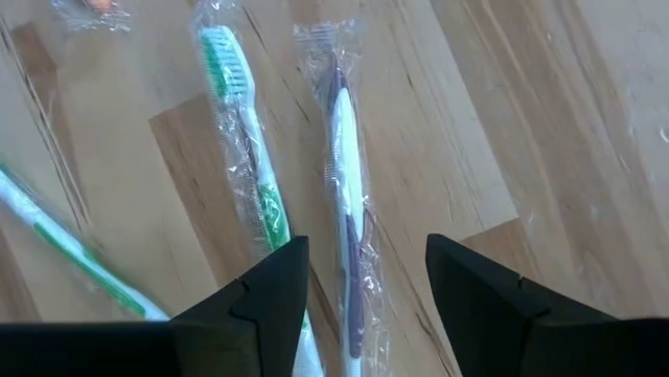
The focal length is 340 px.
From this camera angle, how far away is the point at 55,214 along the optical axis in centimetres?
15.4

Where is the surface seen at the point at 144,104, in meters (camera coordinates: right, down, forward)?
(-0.087, -0.037, 0.148)

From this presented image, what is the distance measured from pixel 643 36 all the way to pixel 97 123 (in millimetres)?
230

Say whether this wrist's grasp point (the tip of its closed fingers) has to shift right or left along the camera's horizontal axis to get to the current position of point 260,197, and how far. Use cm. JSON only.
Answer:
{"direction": "left", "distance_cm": 4.3}

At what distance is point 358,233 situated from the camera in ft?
0.45

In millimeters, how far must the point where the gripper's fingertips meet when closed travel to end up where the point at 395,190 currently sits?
39

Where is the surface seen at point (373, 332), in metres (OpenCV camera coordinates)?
(0.014, 0.062, 0.144)

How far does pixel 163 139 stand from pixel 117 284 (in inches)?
2.67

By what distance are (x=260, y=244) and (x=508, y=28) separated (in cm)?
13.3

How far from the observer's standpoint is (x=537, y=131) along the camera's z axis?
0.445ft

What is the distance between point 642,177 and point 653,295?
48mm

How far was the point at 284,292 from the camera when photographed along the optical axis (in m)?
0.07

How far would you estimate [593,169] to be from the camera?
0.13 metres

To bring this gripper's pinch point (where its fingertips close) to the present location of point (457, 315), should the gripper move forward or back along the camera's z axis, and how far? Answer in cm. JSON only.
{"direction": "back", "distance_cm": 2.5}

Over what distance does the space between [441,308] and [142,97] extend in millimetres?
147

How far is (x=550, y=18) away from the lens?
0.437 ft

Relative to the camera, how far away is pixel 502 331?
0.214 ft

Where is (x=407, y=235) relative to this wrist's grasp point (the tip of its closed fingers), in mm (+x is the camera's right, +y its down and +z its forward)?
(17, 1, 32)

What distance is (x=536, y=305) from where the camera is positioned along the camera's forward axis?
62 millimetres

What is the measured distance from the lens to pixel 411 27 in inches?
5.42

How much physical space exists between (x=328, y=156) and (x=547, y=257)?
0.10 metres

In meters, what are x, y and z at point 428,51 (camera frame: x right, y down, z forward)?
(0.035, -0.056, 0.138)
